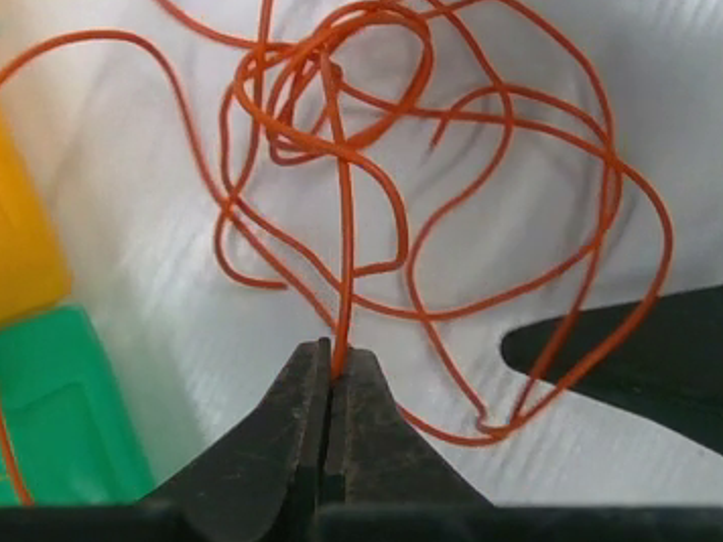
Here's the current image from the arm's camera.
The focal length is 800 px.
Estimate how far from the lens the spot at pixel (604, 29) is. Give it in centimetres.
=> 19.3 cm
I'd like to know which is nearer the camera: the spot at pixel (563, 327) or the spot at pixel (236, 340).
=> the spot at pixel (563, 327)
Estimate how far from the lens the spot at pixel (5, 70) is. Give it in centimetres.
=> 18.7 cm
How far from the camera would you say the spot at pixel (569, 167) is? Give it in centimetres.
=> 19.6 cm
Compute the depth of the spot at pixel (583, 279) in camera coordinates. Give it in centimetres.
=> 19.8 cm
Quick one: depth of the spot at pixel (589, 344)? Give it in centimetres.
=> 15.9 cm
